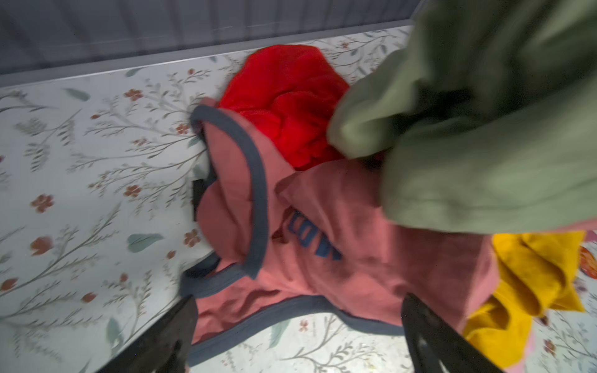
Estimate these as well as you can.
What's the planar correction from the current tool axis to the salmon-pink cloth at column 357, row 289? The alignment correction needed for the salmon-pink cloth at column 357, row 289 in the gripper's own frame is 4.9 centimetres to the right and 5.6 centimetres down.
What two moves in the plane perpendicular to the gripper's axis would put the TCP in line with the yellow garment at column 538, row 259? Aligning the claw with the yellow garment at column 538, row 259 in the gripper frame takes 22.8 centimetres to the right and 5.8 centimetres down.
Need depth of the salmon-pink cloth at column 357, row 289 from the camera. It's roughly 16.7 centimetres from the lens.
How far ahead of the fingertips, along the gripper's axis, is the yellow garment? Estimated 8.3 centimetres.
